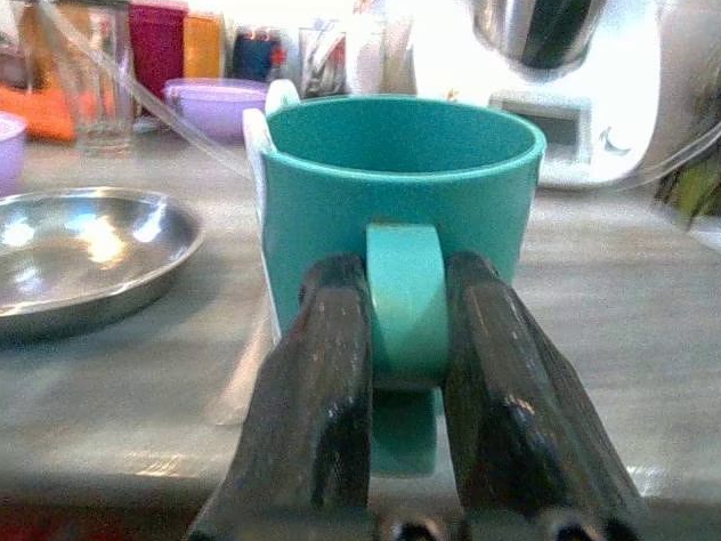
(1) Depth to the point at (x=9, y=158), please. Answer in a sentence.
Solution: The point at (x=9, y=158) sits 33.2 cm from the camera.
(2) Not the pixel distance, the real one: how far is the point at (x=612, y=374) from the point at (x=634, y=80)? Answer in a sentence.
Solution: The segment joining the point at (x=612, y=374) and the point at (x=634, y=80) has a length of 47.1 cm.
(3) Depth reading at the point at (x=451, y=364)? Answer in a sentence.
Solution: Looking through the camera, the point at (x=451, y=364) is about 7.5 cm away.
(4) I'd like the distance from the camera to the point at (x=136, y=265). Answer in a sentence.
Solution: In camera coordinates, the point at (x=136, y=265) has a depth of 29.5 cm.
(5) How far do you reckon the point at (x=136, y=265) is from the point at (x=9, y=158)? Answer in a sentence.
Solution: Measured point to point, the point at (x=136, y=265) and the point at (x=9, y=158) are 14.0 cm apart.
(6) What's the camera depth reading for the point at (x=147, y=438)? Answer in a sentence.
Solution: From the lens, the point at (x=147, y=438) is about 19.0 cm away.
